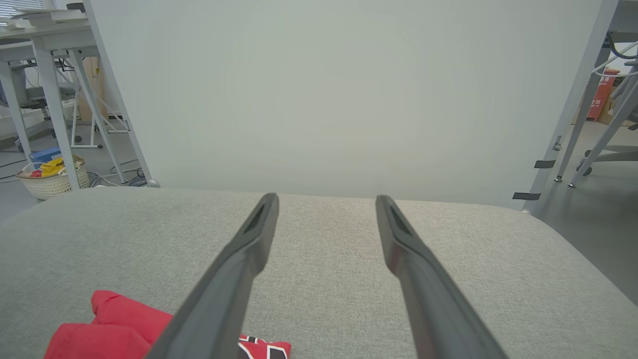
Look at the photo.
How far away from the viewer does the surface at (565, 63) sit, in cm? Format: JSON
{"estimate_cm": 49.2}

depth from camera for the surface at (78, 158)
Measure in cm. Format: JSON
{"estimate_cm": 126.9}

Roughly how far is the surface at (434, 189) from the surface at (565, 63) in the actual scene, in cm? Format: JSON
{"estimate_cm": 38.6}

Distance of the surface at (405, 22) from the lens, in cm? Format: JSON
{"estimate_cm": 51.4}

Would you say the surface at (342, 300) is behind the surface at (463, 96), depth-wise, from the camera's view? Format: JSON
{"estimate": false}

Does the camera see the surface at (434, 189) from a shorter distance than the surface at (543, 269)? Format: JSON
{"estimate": false}

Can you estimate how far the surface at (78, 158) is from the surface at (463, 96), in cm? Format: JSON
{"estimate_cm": 177.7}

